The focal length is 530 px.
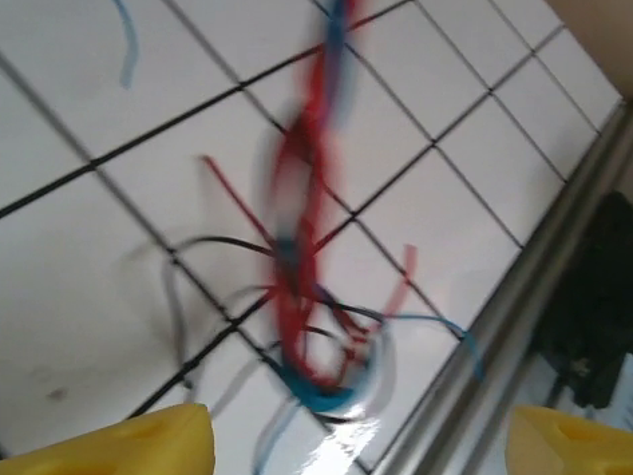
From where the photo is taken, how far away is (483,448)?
29.2cm

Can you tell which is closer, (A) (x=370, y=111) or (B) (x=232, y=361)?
(B) (x=232, y=361)

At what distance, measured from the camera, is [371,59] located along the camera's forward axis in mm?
373

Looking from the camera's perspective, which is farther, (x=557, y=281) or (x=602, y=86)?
(x=602, y=86)

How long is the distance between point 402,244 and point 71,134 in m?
0.187

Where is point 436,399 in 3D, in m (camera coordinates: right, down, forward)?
(0.067, 0.090, 0.290)

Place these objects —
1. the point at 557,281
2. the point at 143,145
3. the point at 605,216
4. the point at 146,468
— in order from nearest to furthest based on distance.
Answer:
the point at 146,468 < the point at 143,145 < the point at 557,281 < the point at 605,216

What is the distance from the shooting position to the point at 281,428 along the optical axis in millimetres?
246

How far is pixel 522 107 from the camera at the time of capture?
442 millimetres

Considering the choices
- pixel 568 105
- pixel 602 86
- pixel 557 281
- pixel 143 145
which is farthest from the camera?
pixel 602 86

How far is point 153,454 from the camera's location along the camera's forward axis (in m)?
0.074

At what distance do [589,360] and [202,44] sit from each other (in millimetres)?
318

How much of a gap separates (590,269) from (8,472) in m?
0.385

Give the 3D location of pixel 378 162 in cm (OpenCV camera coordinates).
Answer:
(4.0, -4.8, 33.8)

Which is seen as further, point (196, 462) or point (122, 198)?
point (122, 198)

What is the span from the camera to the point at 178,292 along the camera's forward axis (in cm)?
24.9

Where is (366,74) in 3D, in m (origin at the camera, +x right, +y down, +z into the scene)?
(0.034, -0.113, 0.364)

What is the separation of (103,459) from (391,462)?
8.54 inches

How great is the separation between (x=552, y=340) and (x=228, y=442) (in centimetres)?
22.4

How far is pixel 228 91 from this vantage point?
1.000 feet

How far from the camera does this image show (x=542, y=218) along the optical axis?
1.306ft

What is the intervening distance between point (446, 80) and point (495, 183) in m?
0.090

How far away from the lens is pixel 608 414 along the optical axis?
34.9cm
